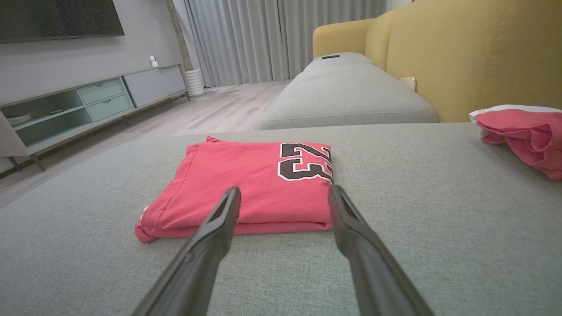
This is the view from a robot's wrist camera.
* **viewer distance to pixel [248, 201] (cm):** 21.4
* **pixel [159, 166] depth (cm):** 38.0
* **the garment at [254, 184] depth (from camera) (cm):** 22.9
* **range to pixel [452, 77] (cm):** 57.5
